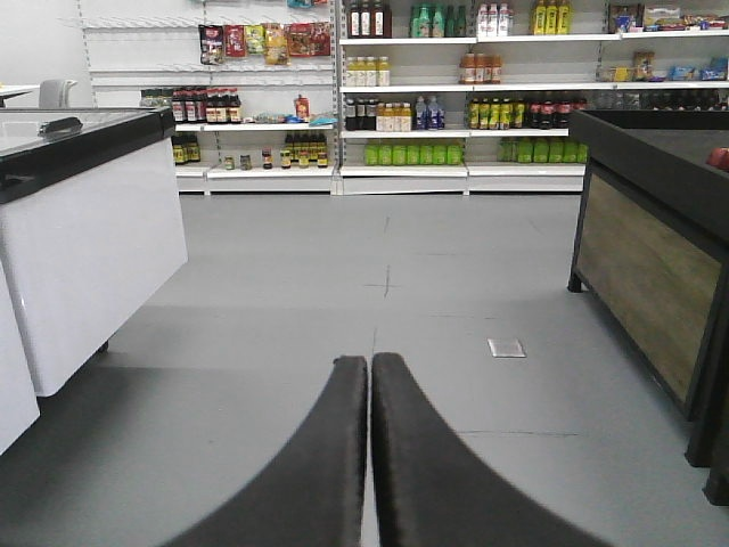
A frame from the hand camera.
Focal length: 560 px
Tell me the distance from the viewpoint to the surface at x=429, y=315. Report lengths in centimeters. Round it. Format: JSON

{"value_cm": 225}

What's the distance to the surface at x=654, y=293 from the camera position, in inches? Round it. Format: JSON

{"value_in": 65}

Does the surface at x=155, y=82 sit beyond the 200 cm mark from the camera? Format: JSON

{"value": true}

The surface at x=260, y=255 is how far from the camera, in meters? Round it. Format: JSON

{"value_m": 2.88}

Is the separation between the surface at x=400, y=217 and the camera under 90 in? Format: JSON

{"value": false}

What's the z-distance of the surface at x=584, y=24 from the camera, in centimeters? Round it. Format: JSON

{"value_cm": 384}

